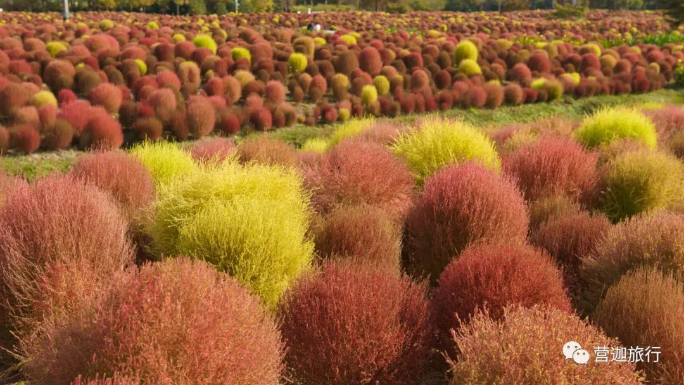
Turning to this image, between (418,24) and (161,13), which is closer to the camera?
(418,24)

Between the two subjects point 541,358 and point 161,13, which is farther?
point 161,13

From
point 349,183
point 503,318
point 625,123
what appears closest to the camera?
point 503,318

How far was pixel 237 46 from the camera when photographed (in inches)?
856

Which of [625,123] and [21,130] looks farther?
[21,130]

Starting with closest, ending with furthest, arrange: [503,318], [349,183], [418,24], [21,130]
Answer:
[503,318] → [349,183] → [21,130] → [418,24]

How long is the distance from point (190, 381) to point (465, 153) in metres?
5.20

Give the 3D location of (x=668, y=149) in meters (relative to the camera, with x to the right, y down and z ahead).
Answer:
(5.04, -0.66, 8.55)

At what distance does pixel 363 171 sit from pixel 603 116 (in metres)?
5.28

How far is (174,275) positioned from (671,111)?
12590mm

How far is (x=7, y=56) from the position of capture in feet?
58.1

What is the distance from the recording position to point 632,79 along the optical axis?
22.0 metres

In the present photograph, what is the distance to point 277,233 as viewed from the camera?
4.22 meters

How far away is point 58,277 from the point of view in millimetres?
3869

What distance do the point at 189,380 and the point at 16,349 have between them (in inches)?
61.1

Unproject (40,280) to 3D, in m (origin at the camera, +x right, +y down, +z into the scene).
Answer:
(-2.11, 0.61, 3.87)

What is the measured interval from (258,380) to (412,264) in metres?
2.73

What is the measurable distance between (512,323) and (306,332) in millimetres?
1233

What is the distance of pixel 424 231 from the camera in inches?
206

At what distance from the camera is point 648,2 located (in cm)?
7862

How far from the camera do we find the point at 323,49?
21.7m

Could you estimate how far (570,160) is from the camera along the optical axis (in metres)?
6.80

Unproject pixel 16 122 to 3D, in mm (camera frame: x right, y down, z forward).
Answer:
(-7346, -1578, 12477)
